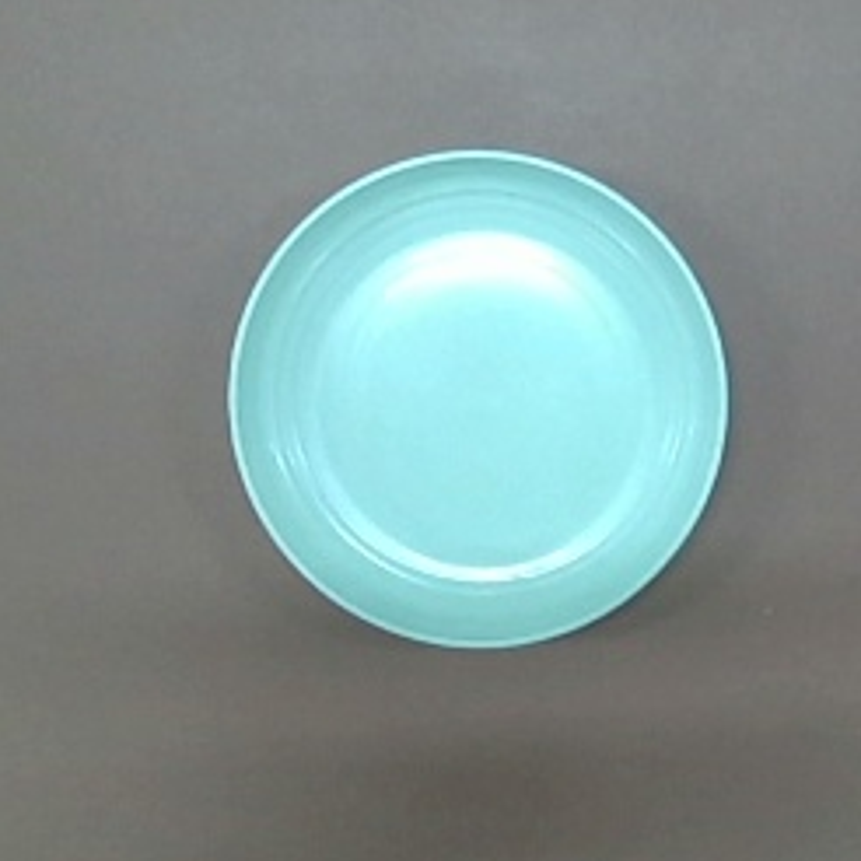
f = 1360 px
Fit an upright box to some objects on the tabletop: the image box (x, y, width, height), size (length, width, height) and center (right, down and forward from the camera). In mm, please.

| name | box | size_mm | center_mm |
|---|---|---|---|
| mint green plate | [231, 150, 497, 498] | [193, 192, 21] | [20, -11, 552] |

